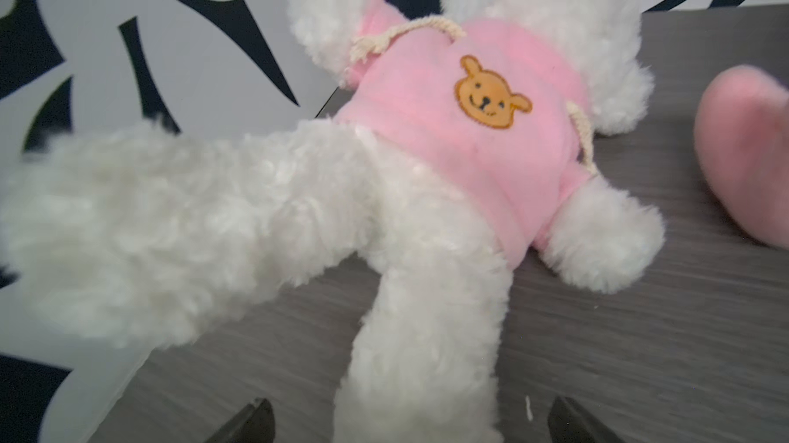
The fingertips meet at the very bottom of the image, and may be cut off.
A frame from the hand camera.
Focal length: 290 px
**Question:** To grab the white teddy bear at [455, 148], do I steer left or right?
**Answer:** Relative to the end effector, the white teddy bear at [455, 148] falls on the right.

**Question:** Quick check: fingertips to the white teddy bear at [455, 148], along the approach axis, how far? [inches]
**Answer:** Depth-wise, along the approach, the white teddy bear at [455, 148] lies in front of the fingers by 2.5 inches.

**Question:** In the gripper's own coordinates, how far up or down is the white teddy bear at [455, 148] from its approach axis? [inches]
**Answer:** The up/down offset of the white teddy bear at [455, 148] from the tool axis, in the end effector's frame, is 2.7 inches up.

